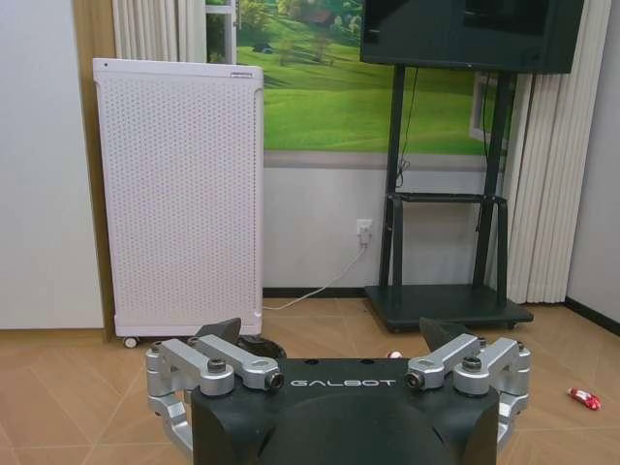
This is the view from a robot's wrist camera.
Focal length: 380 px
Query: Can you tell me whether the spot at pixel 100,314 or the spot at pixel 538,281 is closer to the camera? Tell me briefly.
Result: The spot at pixel 100,314.
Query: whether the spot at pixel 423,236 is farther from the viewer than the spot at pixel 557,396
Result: yes
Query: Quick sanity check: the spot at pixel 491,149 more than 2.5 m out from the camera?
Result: no
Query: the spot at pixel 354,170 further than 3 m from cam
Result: no
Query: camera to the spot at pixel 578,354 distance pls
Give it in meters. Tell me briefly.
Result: Somewhere near 1.57 m.
